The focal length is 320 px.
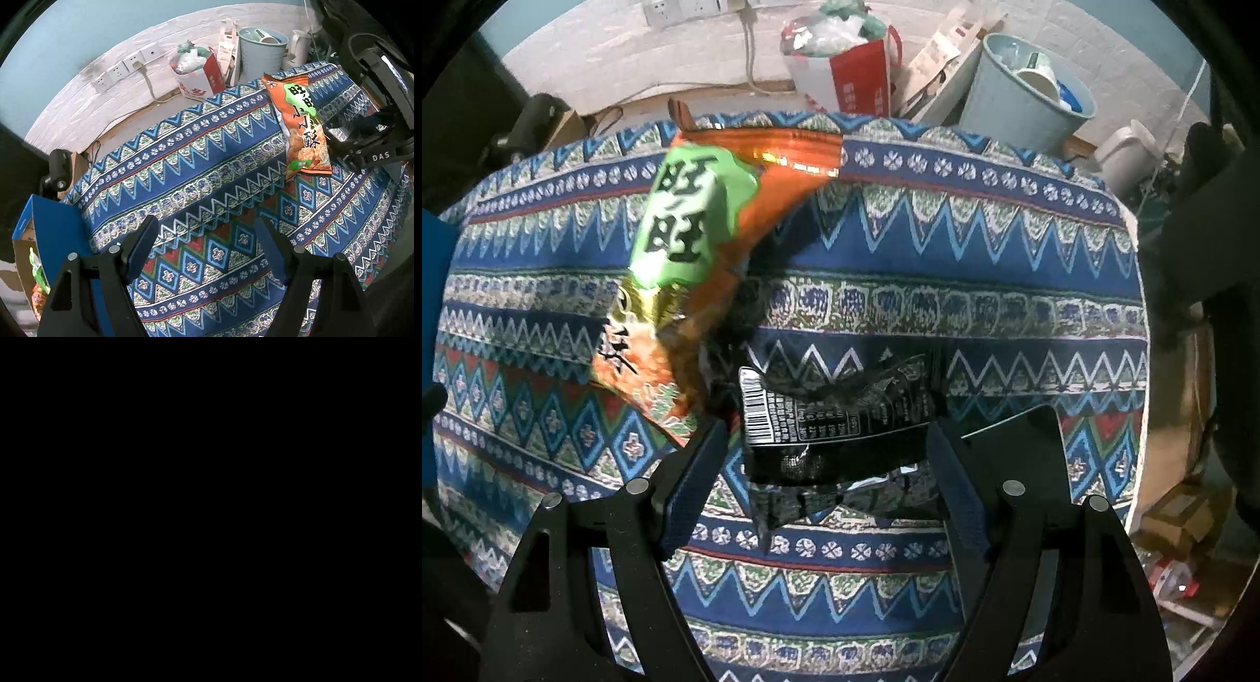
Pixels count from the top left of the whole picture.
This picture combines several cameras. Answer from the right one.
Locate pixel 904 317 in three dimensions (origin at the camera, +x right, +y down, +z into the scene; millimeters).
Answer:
(39, -12, 161)

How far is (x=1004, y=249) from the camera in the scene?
0.157m

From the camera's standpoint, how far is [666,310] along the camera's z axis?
0.103m

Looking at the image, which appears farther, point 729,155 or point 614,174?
point 614,174

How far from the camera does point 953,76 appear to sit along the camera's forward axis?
409 millimetres

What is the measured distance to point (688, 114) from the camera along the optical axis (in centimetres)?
11.2

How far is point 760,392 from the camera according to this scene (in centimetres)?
11.5

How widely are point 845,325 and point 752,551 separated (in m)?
0.132

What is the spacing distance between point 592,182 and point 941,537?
307 mm

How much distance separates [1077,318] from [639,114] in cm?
102.1

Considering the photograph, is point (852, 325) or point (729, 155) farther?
point (852, 325)

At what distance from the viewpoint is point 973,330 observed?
15.6 cm

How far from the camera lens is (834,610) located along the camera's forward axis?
0.134 meters

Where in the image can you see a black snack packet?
(836, 415)

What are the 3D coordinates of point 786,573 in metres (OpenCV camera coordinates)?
(-0.022, 0.126, 0.141)

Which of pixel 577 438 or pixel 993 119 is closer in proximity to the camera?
pixel 577 438

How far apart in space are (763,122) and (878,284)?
0.115 m

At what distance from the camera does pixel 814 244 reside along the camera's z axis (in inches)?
6.30
